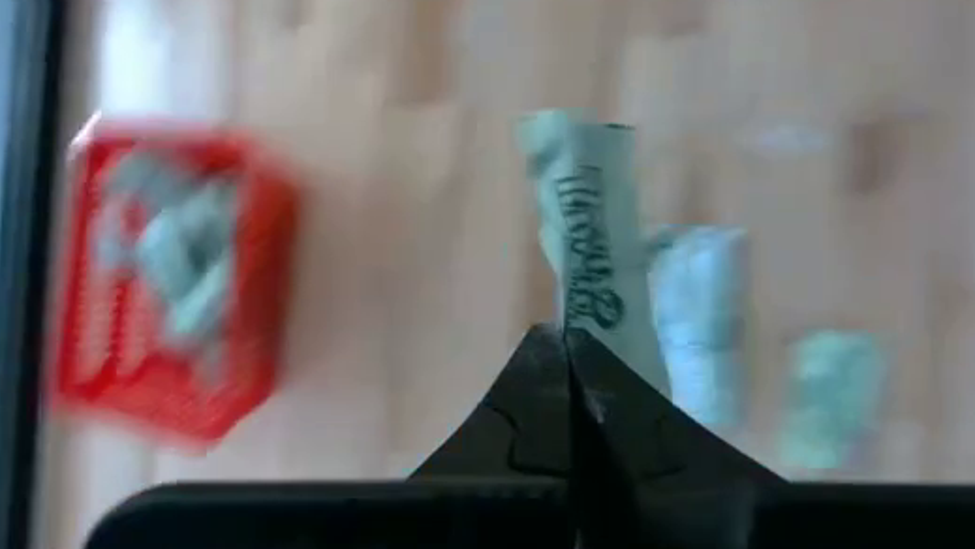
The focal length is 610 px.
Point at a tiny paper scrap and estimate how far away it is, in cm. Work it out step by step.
Position in the image: (838, 361)
Opposite edges: (825, 469), (843, 331)
Span in the image = √((843 − 825)² + (469 − 331)²) = 139 px
Real span ≈ 6.0 cm
Depth = focal length × real span / span in the image = 610 × 6.0 / 139 = 26.3 cm
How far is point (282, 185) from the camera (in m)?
0.32
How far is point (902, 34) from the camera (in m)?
0.26
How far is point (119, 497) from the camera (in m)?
0.37
